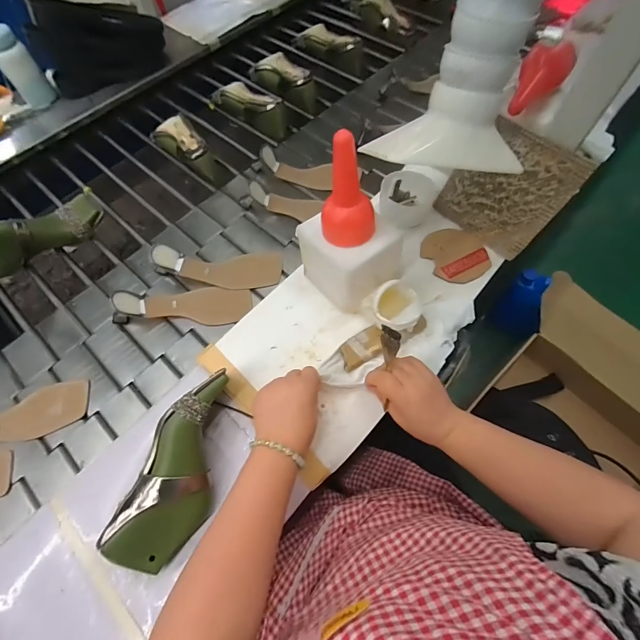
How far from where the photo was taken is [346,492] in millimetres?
604

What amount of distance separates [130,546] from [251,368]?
0.25 metres

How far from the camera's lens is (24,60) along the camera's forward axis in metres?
0.78

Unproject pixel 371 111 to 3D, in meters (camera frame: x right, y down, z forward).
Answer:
(0.126, -0.515, 0.838)

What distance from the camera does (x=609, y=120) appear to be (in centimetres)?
69.8

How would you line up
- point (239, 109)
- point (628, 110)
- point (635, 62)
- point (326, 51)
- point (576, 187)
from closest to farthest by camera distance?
1. point (635, 62)
2. point (576, 187)
3. point (239, 109)
4. point (326, 51)
5. point (628, 110)

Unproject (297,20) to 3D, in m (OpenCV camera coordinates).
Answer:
(-0.066, -0.870, 0.983)

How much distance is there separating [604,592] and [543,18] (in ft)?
4.63

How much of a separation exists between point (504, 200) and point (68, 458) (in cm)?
78.4

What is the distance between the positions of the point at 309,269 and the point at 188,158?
41.1 cm

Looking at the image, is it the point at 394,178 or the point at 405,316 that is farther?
the point at 394,178

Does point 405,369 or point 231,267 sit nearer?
point 405,369

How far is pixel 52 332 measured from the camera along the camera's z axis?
0.61 metres

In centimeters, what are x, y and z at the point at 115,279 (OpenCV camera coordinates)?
(-39.0, -7.6, 64.7)

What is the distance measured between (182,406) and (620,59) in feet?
2.14

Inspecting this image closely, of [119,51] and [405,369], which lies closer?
[405,369]

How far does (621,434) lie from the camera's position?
0.68 meters

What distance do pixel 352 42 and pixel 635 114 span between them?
1.58 metres

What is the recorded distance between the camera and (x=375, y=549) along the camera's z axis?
0.33 m

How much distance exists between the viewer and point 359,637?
0.695ft

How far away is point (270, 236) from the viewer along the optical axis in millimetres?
687

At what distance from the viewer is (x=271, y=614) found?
404 millimetres

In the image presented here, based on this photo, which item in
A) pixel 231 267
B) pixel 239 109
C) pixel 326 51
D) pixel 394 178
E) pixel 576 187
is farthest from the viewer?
pixel 326 51
